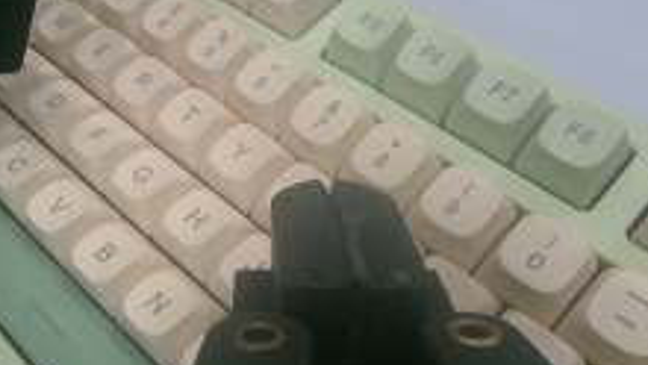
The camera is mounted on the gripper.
**Question:** Along the viewing direction, how far away is the surface at 204,92? Reply in plain English.
**Answer:** Its depth is about 6.6 inches.

**Question:** The surface at 646,151 and the surface at 237,1: distance? Reply in plain English.
**Answer:** Straight line: 4.4 inches.

**Question:** From where this photo was taken, how far away is the surface at 313,281? Reply in plain English.
**Answer:** 3.0 inches.

**Question:** Find out if the surface at 490,142 is farther than 3 inches from the camera
**Answer:** Yes.

**Question:** Estimate the distance between the camera and the surface at 237,1. Reply in plain English.
**Answer:** About 7.2 inches from the camera.

**Question:** is the surface at 463,189 further away than 10 inches from cam
**Answer:** No.

**Question:** I want to know how far the surface at 646,151 is from the camera. Reply in plain English.
**Answer:** Somewhere near 5.7 inches.

